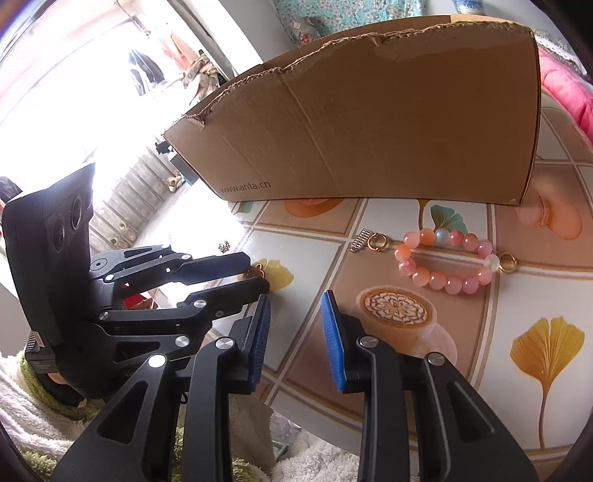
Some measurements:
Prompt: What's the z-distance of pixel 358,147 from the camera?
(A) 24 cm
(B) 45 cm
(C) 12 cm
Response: (C)

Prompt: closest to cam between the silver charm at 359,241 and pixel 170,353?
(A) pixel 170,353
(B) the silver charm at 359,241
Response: (A)

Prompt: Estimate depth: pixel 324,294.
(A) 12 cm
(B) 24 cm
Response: (A)

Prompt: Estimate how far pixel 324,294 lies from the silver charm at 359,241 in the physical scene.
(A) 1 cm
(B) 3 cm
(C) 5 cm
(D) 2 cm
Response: (C)

